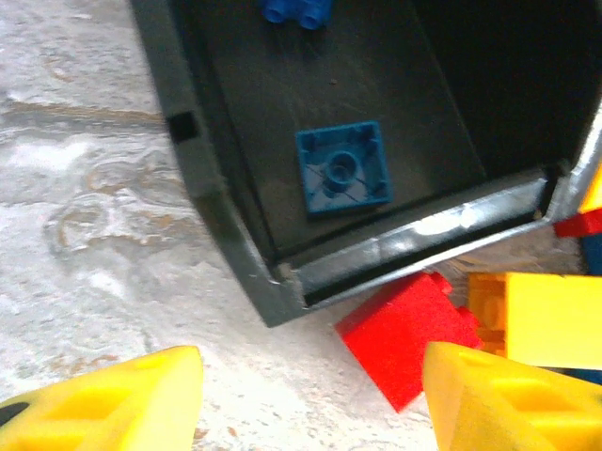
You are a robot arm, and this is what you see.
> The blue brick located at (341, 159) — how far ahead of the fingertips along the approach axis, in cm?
7.2 cm
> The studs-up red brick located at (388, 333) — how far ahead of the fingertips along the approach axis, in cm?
3.0 cm
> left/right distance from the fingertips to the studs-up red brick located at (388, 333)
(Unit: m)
0.027 m right
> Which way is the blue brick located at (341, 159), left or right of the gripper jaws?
right
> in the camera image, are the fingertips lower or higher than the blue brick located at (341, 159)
lower
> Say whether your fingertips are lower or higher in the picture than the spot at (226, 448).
higher
